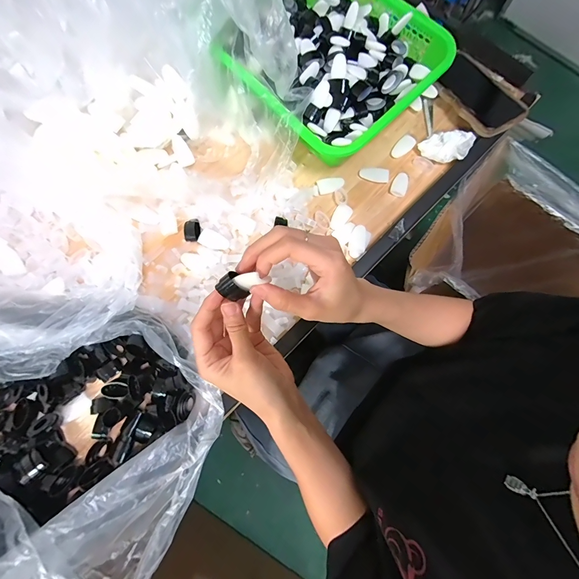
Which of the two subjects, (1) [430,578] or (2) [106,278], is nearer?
(1) [430,578]

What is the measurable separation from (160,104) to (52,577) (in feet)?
1.869

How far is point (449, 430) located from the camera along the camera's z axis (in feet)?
0.932

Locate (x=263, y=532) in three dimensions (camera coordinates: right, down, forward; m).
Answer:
(-0.076, 0.717, 0.923)

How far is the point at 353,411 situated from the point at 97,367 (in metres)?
0.346

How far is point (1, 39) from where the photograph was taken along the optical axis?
383mm

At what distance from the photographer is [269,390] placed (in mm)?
281

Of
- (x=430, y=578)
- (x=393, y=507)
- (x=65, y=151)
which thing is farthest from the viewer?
(x=65, y=151)

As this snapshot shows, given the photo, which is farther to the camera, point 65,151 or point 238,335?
point 65,151

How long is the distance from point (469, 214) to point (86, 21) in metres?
0.717

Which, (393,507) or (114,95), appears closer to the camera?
(393,507)

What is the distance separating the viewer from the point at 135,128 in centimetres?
46.8

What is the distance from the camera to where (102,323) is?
36.9 centimetres

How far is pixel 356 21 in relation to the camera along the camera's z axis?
481 millimetres

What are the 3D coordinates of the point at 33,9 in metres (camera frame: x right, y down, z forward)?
(-0.277, -0.303, 0.338)

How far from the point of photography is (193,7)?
1.362 feet

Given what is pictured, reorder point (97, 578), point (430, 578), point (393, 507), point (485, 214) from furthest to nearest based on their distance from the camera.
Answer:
point (485, 214) > point (97, 578) > point (393, 507) > point (430, 578)

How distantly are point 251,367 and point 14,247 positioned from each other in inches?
16.63

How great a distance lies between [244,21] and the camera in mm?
412

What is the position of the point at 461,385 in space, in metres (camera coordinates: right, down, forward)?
(0.173, 0.096, 0.314)

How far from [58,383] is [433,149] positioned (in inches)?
24.83

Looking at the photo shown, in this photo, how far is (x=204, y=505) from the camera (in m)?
0.920

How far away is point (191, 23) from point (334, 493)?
61.1cm
